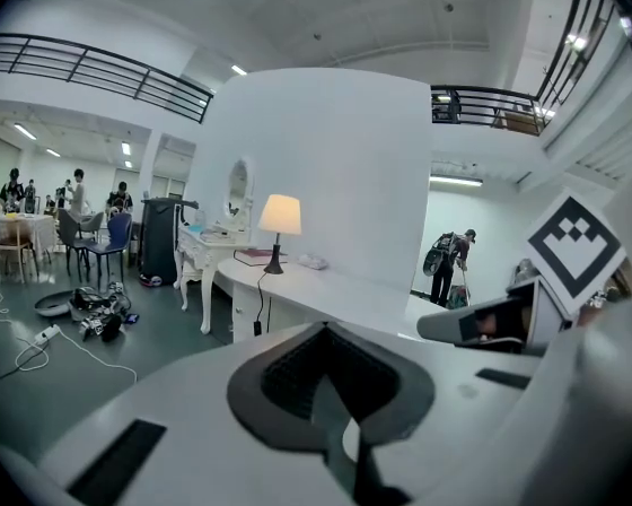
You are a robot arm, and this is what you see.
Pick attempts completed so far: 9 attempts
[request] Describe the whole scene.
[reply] A wide-angle view shows a large white-walled room with a dark floor and black railings along an upper level. White furniture and a lit table lamp stand near a tall partition, with equipment and cables on the floor to the left. Several people are in the background on both sides.
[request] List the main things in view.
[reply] Table lamp, white desk, oval mirror, chairs, people, cables, black railings, black-and-white marker
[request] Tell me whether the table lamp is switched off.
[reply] No, it is lit.
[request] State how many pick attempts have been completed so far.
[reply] 9 attempts have been completed so far.
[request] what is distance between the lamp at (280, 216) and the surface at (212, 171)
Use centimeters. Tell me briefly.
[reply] Around 216.4 cm, point to point.
